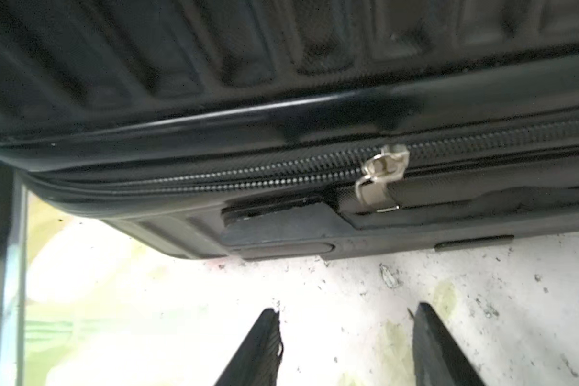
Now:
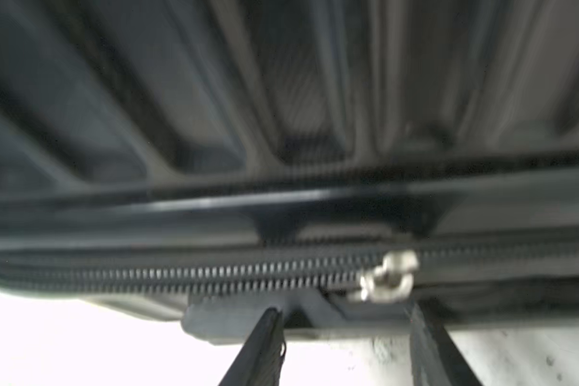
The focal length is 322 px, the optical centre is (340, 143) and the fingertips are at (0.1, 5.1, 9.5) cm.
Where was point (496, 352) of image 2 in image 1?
[487, 271]
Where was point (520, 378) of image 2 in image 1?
[511, 292]
